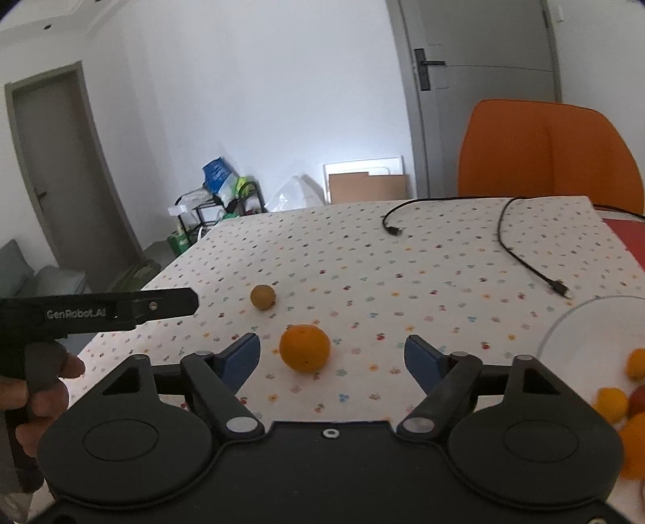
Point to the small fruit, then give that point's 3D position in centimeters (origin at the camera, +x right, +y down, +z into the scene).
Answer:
(263, 297), at (-6.9, 3.1, 30.0)

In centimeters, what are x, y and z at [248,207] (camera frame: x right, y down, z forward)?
(-53.9, -38.3, 188.1)

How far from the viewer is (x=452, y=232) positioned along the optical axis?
1.167ft

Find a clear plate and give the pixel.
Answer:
(564, 322)

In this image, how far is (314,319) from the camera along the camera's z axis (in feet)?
0.91

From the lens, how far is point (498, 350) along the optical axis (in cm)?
19.9

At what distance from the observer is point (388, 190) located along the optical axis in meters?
1.56

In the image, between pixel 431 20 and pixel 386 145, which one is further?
pixel 386 145

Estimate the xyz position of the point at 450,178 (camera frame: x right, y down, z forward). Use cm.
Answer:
(63.6, -47.3, 148.5)

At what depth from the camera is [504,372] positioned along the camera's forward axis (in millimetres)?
76

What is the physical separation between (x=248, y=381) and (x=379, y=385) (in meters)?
0.10

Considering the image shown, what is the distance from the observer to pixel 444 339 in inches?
8.74

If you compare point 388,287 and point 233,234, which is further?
point 233,234

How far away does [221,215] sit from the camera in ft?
5.90

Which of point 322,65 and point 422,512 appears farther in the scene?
point 322,65

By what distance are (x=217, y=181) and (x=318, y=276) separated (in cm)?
159.6

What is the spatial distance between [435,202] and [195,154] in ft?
6.34

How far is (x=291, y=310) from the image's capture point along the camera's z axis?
29.6cm

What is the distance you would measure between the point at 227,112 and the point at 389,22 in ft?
3.61

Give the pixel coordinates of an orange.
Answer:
(304, 347)
